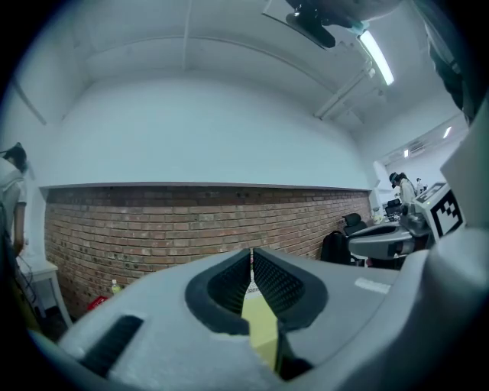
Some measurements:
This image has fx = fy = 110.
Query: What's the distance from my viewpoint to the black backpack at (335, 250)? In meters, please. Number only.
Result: 0.886
